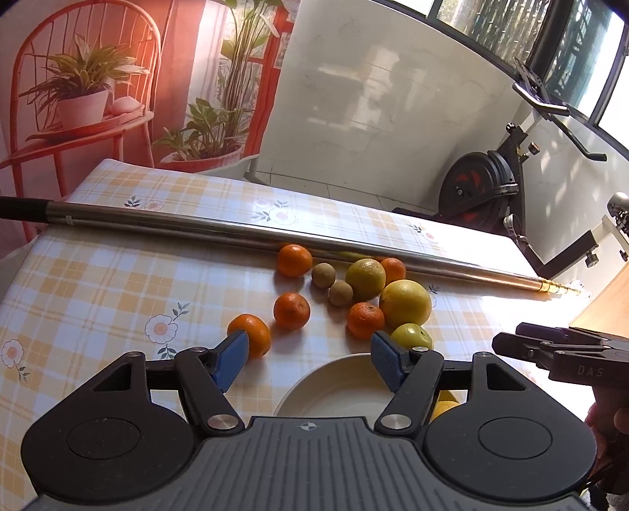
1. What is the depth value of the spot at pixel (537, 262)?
Maybe 83.9 cm.
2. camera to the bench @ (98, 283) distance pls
About 24.6 cm.
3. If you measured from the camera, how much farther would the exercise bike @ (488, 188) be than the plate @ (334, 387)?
About 86.2 cm further away.
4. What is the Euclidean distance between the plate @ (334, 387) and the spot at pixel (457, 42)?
approx 152.5 cm
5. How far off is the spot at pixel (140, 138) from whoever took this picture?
The depth is 68.1 cm.
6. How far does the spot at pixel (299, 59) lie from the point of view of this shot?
Around 102.9 cm.
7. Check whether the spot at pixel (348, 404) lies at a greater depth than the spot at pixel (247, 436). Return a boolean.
True
